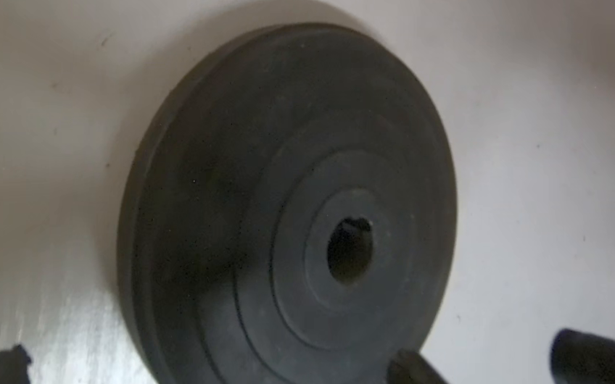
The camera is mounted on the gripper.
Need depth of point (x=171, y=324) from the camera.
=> approx. 116 mm
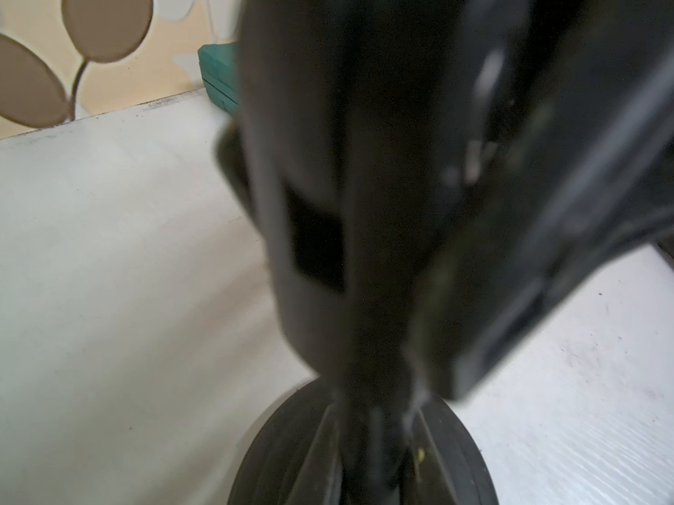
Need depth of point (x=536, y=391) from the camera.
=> approx. 161 mm
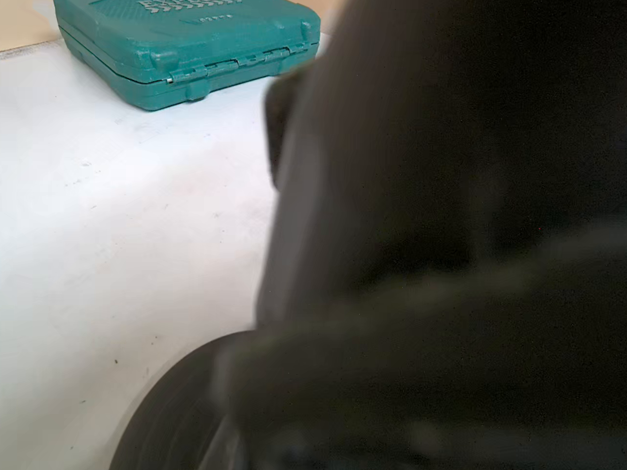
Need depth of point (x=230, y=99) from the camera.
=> approx. 331 mm
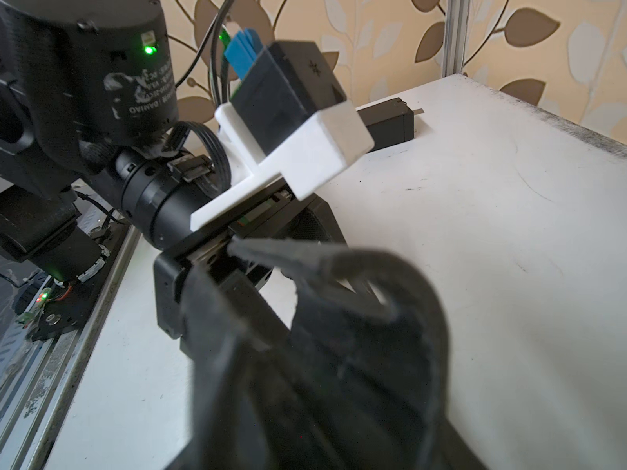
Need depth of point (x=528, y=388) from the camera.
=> approx. 191 mm
